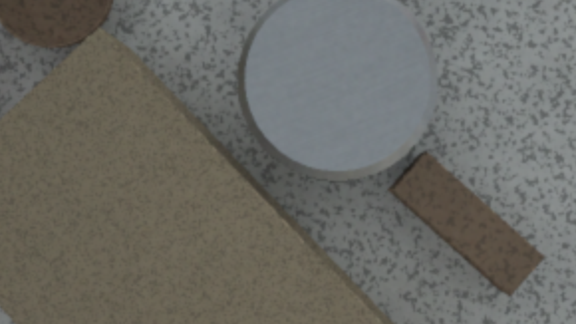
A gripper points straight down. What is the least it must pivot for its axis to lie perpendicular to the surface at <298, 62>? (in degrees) About 0 degrees
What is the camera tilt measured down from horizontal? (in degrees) About 84 degrees
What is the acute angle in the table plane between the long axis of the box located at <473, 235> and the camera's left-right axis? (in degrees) About 42 degrees
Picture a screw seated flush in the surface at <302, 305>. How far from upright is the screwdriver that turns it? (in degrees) About 0 degrees
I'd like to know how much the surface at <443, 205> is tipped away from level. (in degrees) About 0 degrees
